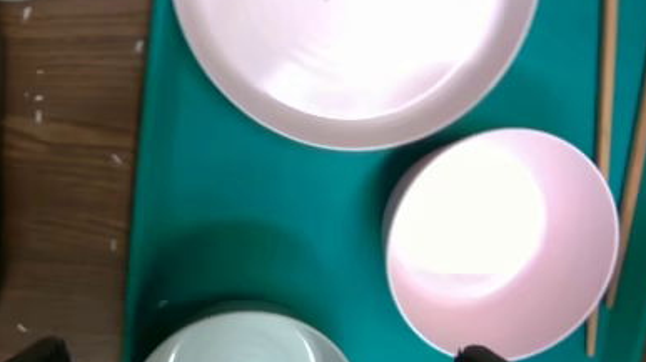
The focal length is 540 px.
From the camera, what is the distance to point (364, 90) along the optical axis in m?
0.30

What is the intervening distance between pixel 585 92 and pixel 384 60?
0.12 meters

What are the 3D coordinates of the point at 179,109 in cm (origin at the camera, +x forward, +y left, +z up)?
(28.3, 7.7, 3.8)

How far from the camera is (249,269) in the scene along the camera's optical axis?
30.4cm

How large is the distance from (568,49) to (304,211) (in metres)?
0.17

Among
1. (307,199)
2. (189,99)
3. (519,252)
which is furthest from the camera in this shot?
(519,252)

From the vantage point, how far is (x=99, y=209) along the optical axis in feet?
0.94

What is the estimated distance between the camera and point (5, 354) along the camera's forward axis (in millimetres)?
288

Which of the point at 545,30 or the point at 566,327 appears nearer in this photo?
the point at 566,327

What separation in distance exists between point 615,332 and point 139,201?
0.963 ft

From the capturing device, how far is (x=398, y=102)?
301mm

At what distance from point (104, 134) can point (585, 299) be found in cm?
26.5

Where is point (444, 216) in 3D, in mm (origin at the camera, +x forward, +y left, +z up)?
(316, -68, -20)

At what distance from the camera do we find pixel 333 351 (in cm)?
28.1

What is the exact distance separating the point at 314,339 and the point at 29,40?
8.61 inches

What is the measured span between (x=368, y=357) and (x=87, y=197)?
0.19 meters

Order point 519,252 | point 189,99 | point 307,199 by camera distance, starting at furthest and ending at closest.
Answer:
point 519,252 → point 307,199 → point 189,99

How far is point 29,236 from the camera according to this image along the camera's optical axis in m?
0.28

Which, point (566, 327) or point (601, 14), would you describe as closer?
point (566, 327)

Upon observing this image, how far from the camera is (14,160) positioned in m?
0.27

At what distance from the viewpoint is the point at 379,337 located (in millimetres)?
326

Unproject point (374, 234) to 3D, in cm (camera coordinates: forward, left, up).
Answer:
(31.5, -2.9, -3.0)
